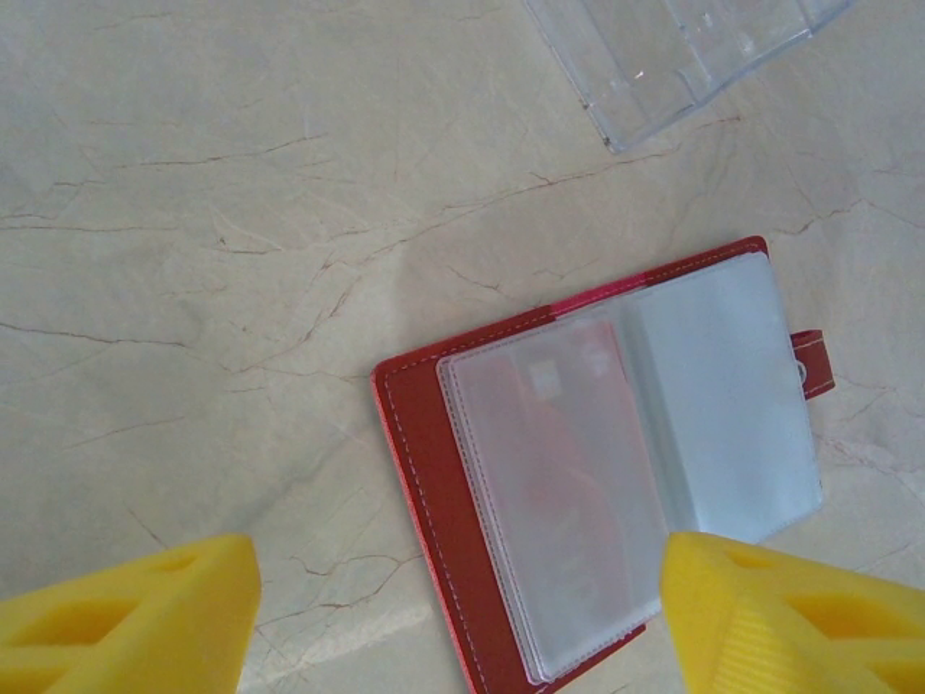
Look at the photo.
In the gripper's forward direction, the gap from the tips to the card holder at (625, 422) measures seven centimetres.
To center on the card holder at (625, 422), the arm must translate right.
